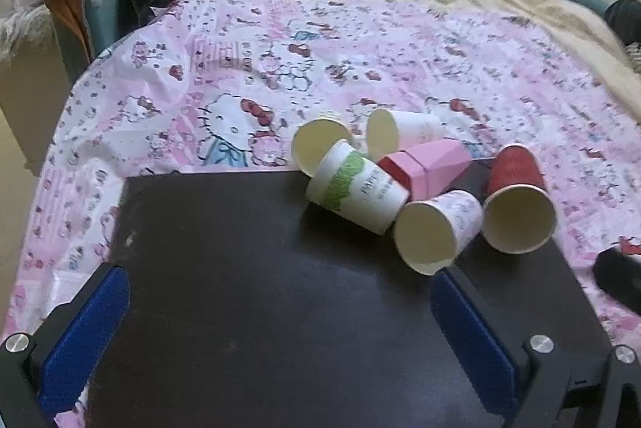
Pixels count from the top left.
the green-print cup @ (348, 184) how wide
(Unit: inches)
2.3
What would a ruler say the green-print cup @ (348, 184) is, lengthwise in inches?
3.3
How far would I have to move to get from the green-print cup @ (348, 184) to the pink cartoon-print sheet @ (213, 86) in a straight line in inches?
11.6
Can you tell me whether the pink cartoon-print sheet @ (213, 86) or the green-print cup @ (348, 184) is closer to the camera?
green-print cup
